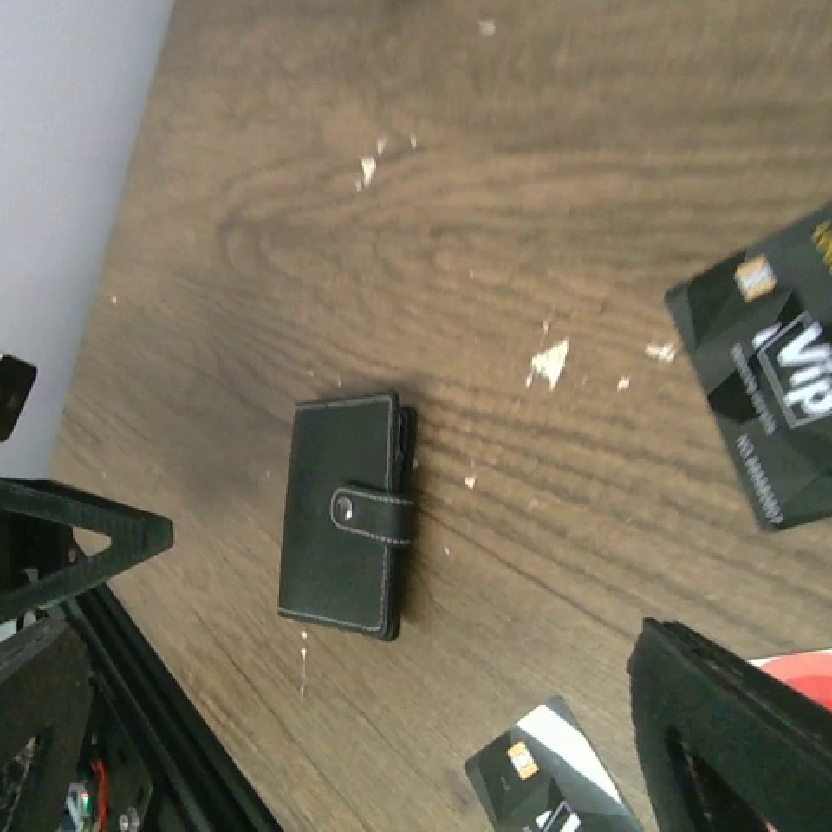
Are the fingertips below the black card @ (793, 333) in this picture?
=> Yes.
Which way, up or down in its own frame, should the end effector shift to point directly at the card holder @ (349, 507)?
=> Down.
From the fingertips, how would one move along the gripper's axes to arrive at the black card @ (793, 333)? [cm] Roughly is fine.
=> 13cm right; 1cm up; 12cm forward.
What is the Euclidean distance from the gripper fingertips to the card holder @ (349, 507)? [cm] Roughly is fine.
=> About 21cm.
